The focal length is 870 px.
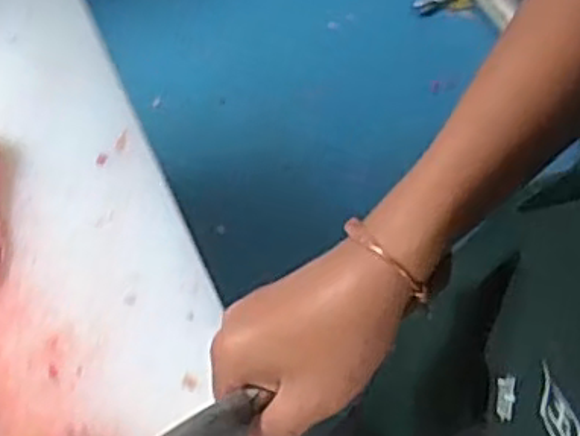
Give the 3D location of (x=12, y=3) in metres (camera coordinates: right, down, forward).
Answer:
(-0.223, -0.172, 0.691)

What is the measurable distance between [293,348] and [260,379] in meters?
0.024

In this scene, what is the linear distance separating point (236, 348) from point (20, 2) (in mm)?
387

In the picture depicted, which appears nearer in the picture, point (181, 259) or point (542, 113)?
point (542, 113)

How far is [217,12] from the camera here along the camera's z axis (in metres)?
1.802

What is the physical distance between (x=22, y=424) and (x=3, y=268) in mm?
113

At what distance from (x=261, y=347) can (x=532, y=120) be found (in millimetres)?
182

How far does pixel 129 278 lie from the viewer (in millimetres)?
619

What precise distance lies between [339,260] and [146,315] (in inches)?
8.19

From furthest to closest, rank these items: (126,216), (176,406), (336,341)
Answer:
(126,216)
(176,406)
(336,341)

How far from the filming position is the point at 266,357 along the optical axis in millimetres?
450

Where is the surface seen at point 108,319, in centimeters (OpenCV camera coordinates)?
(-12.9, 7.2, 60.6)

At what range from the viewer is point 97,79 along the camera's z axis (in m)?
0.687

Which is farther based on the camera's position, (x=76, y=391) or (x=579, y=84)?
(x=76, y=391)

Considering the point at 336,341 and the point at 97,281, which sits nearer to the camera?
the point at 336,341

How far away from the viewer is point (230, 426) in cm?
44.8

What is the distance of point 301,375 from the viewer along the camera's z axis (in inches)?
17.67

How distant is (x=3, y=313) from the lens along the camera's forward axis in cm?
59.9

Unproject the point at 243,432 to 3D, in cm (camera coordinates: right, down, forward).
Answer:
(-2.5, 11.4, 45.4)

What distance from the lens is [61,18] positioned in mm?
698

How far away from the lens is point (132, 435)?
0.566 m

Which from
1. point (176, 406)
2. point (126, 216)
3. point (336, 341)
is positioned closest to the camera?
point (336, 341)
